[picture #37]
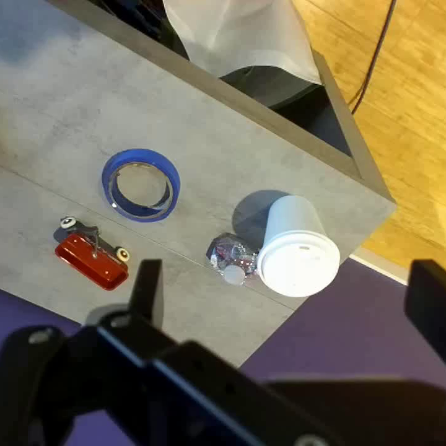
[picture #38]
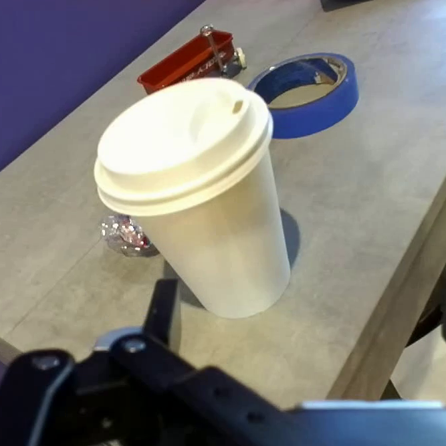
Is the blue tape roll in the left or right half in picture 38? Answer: Right.
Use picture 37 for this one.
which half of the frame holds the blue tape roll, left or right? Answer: Left.
